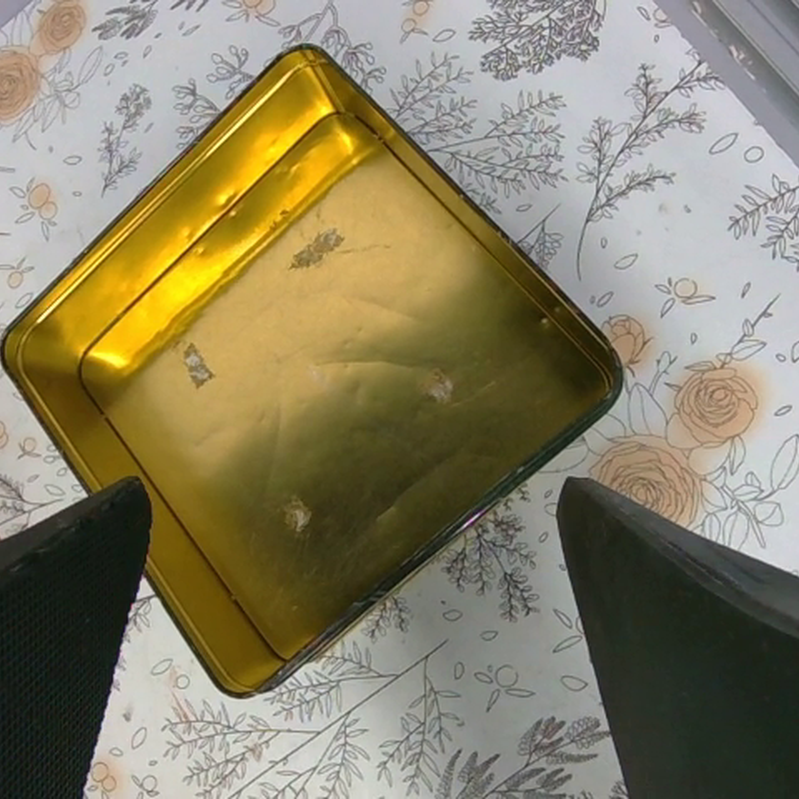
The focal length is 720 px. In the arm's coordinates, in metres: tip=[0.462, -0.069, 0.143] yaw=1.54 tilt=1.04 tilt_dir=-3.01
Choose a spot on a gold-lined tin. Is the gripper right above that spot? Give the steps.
Gold-lined tin: pixel (302, 350)
Where the gripper would land: (452, 501)
Error right in the image ≈ -0.061 m
Error up in the image ≈ 0.062 m
Image right, in the arm's axes = (cos(yaw), sin(yaw)) = (cos(1.54), sin(1.54)) = (0.031, 1.000)
Image up, in the arm's axes = (-sin(yaw), cos(yaw)) = (-1.000, 0.031)
Move = error right × image right + error up × image up = -0.061 × (0.031, 1.000) + 0.062 × (-1.000, 0.031) = (-0.064, -0.059) m
Goal = tip + move = (0.462, -0.069) + (-0.064, -0.059) = (0.398, -0.128) m
Distance to move = √((-0.064)² + (-0.059)²) = 0.087 m
Lined up (within 0.02 m)? 0.087 ≥ 0.02, so no
